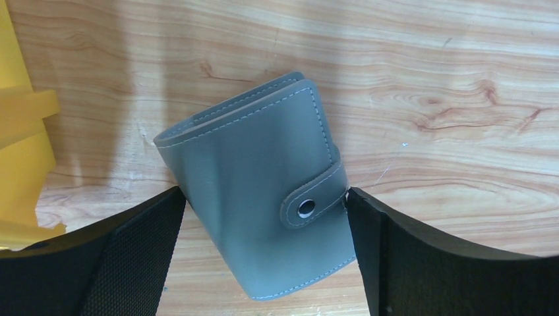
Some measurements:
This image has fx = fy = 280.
* **end effector lateral offset to the card holder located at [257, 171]:** 0.1 inches to the left
